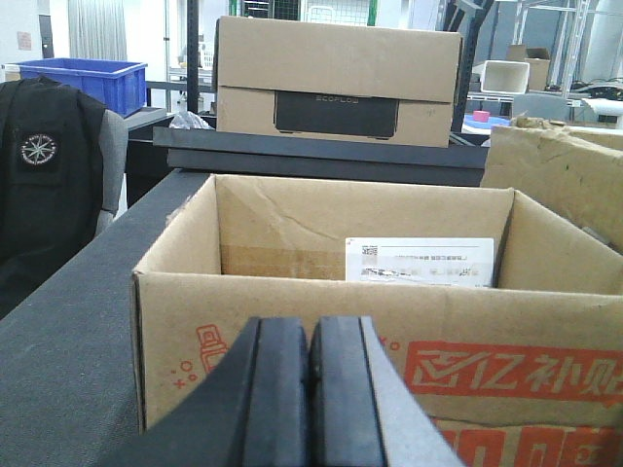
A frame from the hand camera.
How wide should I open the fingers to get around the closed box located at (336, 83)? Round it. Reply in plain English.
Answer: Best guess: 0.21 metres.
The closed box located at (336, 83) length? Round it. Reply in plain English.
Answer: I'd say 0.47 metres.
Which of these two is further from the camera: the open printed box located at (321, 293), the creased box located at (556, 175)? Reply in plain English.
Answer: That would be the creased box.
